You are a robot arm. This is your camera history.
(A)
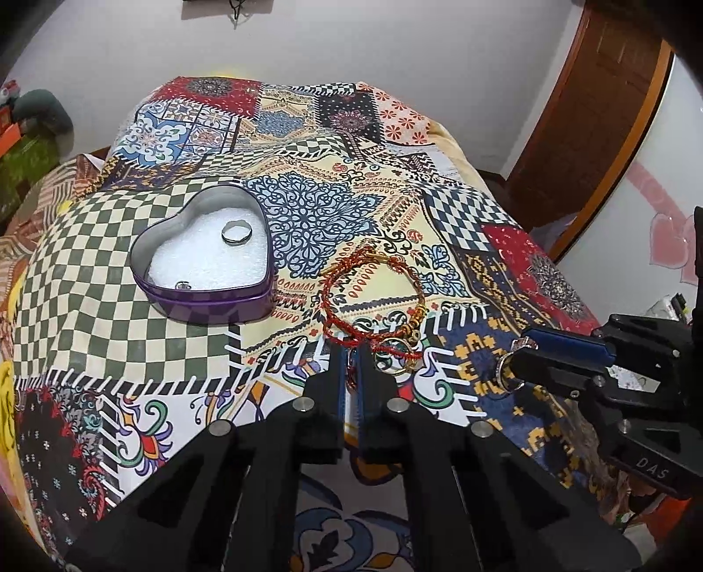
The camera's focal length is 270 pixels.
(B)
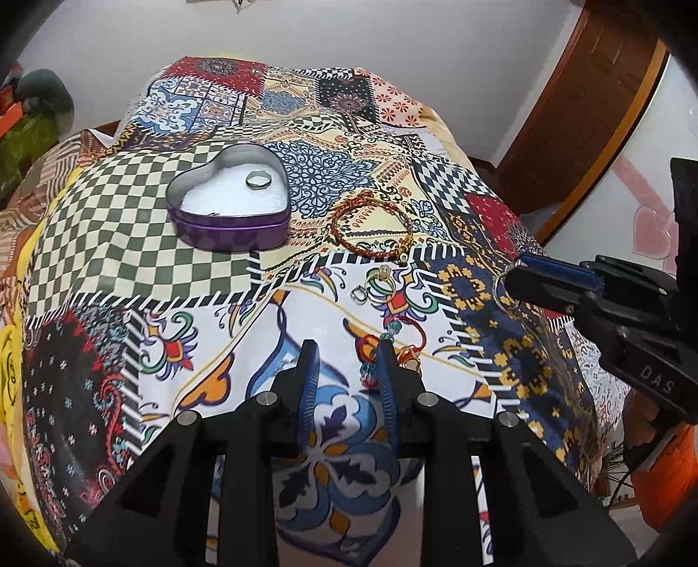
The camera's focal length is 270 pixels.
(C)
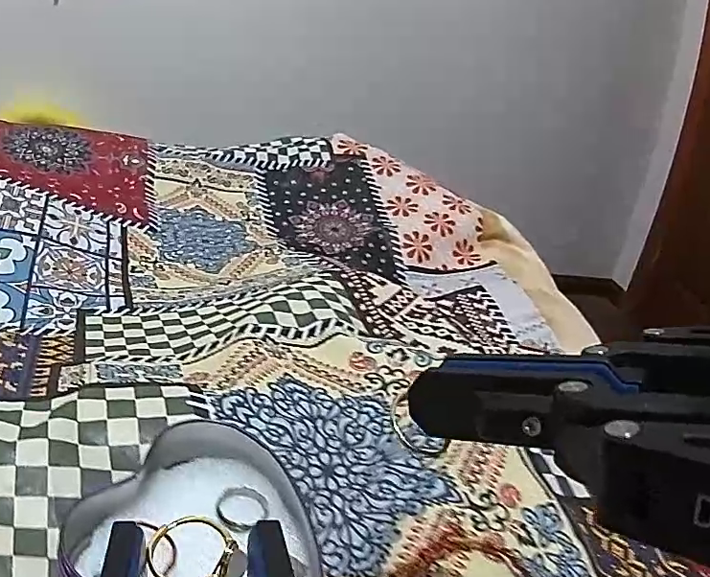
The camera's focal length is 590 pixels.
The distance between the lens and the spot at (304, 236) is 68.7 cm.
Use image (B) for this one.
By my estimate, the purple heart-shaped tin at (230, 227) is 16.5 cm from the camera.
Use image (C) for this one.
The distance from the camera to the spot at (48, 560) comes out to 19.4 cm.
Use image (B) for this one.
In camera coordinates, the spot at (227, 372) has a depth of 12.1 cm.
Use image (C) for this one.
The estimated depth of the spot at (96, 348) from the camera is 36.6 cm.
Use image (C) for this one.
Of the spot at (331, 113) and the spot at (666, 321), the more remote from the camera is the spot at (666, 321).
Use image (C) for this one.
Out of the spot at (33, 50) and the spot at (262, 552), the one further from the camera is the spot at (33, 50).
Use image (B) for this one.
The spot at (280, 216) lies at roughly 17.2 cm from the camera.
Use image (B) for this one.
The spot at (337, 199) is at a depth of 21.4 cm.
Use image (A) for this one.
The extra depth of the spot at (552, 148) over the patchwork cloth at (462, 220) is 104.9 cm.
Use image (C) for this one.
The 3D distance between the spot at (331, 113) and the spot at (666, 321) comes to 137.7 cm.
